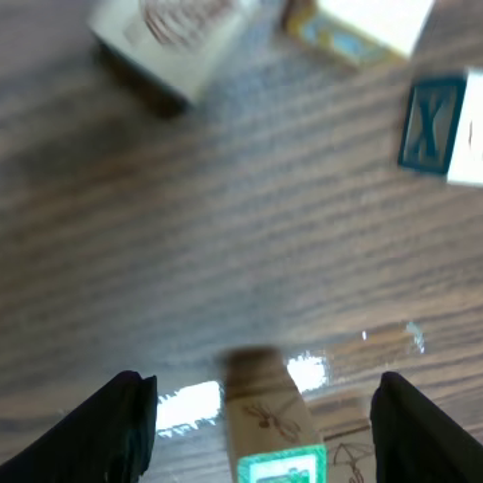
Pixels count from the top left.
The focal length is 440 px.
Input: Move the end effector until it points at the cube @ x=482, y=112 — how far in each direction, sideways and vertical?
[A] 6.8cm right and 5.1cm down
[B] 6.8cm left and 5.1cm down
[C] 6.8cm right and 5.1cm up
[D] 6.8cm left and 5.1cm up
Output: C
Input: How far ahead of the fingertips is the cube @ x=482, y=112, measured along the gripper's pointing direction?
[A] 12.4cm
[B] 8.5cm
[C] 5.9cm
Output: C
